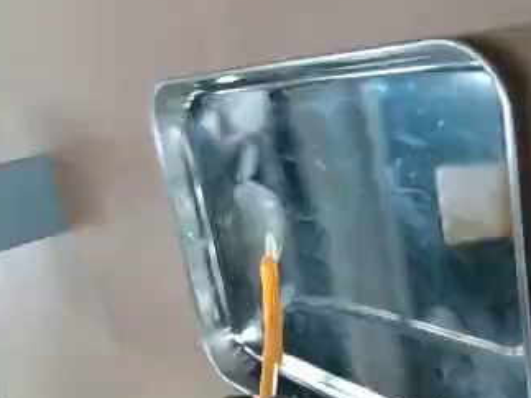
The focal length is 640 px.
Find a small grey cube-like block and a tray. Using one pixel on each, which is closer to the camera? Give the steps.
Small grey cube-like block: at (12, 198), depth ≈ 68.6 cm
Tray: at (374, 157), depth ≈ 28.7 cm
Depths: 28.7 < 68.6
Closer: tray
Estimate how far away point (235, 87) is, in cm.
36.0
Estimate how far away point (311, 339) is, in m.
0.374
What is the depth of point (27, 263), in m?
0.960
